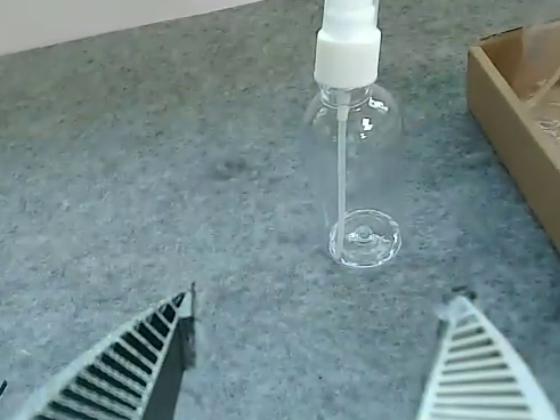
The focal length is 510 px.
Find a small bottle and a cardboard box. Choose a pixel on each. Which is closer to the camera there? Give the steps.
Small bottle: at (352, 123), depth ~ 20.0 cm
Cardboard box: at (533, 138), depth ~ 23.5 cm
Compare the depths: 20.0 < 23.5
Closer: small bottle
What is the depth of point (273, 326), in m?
0.254
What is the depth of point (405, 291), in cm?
24.6
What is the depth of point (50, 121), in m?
0.424
